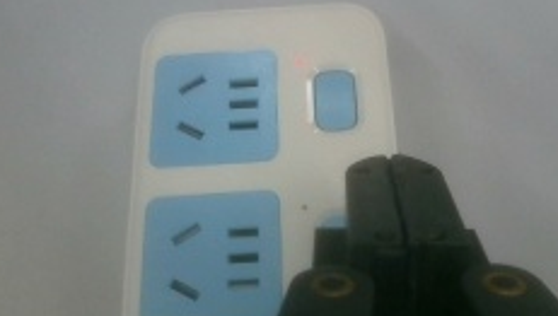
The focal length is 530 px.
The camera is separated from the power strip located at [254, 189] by 137 millimeters.
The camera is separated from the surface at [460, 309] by 70 millimeters.
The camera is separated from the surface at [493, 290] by 67 millimeters.
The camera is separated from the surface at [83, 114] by 185 millimeters.
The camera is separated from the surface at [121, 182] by 175 millimeters.
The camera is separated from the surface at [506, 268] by 71 millimeters.
